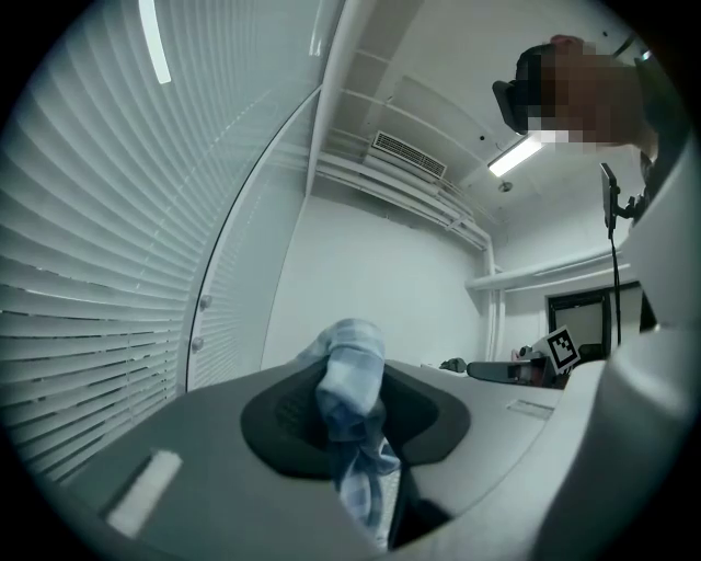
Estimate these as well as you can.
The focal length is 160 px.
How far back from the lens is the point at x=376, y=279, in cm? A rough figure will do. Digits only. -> 204
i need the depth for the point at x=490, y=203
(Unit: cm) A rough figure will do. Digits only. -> 224
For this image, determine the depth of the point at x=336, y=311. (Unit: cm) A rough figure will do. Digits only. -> 179
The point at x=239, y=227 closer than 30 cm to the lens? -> No
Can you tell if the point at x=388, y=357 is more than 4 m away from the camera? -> No
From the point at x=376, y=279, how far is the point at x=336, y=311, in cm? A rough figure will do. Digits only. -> 63
